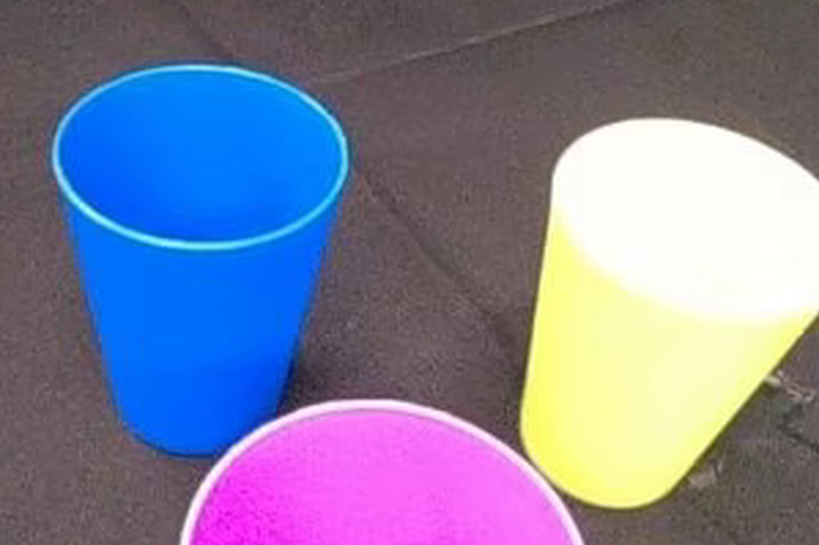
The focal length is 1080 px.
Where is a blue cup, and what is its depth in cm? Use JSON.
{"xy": [201, 173], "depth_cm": 27.1}
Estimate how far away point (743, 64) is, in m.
0.430
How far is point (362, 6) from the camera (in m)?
0.439
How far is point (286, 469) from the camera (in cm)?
18.9
